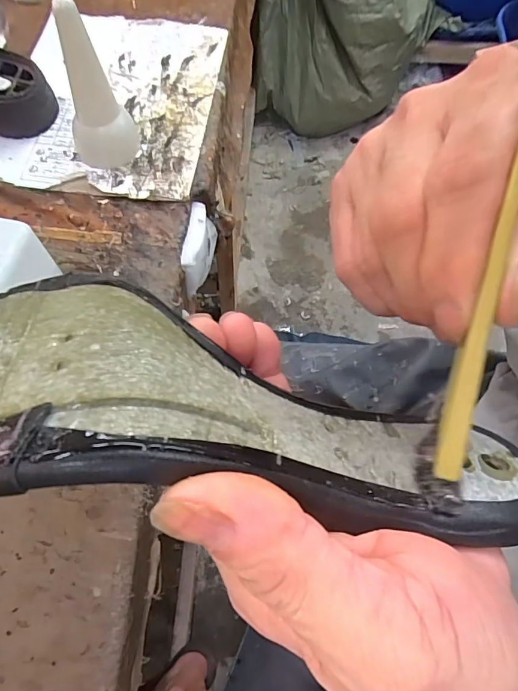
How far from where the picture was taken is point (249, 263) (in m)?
1.28

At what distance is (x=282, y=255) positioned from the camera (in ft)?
4.24

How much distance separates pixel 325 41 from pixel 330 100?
0.468 ft

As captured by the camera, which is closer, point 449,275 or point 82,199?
point 449,275

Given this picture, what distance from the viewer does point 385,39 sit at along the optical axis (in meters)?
1.21

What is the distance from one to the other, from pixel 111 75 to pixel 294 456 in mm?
597

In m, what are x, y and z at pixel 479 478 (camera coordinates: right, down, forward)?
(0.076, 0.048, 0.151)

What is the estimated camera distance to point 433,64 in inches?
59.52

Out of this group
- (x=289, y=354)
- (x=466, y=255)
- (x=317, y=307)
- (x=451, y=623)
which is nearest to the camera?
(x=451, y=623)

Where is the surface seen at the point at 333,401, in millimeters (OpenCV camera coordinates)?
(83, 70, 504)

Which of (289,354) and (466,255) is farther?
(289,354)

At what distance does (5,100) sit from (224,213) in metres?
0.26

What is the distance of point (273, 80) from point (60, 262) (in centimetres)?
112.7

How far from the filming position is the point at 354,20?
1.18 metres

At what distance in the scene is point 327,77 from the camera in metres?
1.30

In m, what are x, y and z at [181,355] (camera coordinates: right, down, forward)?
(-0.021, 0.004, 0.116)

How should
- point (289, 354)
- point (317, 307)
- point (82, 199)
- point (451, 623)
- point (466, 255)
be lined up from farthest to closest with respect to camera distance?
point (317, 307)
point (289, 354)
point (82, 199)
point (466, 255)
point (451, 623)

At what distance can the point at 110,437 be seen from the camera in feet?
0.28

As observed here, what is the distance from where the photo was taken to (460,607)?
0.10m

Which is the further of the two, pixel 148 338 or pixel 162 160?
pixel 162 160

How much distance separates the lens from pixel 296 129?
1451mm

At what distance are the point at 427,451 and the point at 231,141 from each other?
0.58 meters
